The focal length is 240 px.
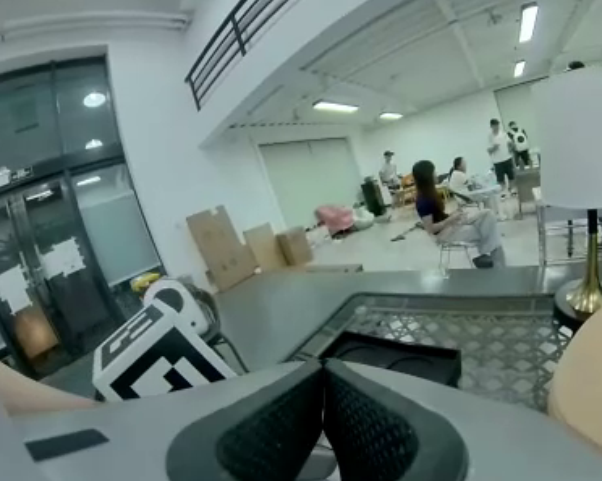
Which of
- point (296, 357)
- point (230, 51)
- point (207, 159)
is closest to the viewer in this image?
point (296, 357)

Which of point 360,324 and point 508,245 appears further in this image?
point 508,245

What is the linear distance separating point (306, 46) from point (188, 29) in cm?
324.1

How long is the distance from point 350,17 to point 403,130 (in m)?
4.71

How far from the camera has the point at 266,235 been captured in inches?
184.34

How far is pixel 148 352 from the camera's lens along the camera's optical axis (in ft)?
0.41

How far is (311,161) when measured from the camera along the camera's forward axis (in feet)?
18.94

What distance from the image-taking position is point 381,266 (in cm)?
336.6

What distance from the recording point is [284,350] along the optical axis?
1.77m

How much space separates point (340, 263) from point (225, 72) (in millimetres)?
3502

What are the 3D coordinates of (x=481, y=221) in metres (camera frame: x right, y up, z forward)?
(1.553, 0.171, 1.791)

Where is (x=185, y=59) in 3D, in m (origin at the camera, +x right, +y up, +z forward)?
(-2.191, 3.329, 3.732)

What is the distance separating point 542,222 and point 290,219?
446.7 cm

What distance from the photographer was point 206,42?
3.23 meters

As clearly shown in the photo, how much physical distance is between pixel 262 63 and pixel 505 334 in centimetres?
308.4

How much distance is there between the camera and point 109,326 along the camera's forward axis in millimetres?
3071

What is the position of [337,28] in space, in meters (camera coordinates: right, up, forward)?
(0.301, 1.963, 1.825)

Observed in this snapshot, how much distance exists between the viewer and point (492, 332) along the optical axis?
34.9cm

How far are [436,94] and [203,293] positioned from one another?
6.15 metres

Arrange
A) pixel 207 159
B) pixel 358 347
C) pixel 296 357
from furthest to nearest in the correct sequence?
1. pixel 207 159
2. pixel 296 357
3. pixel 358 347

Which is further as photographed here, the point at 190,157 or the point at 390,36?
the point at 190,157

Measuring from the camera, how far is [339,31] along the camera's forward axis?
1.88 m

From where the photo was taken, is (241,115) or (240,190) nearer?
(241,115)
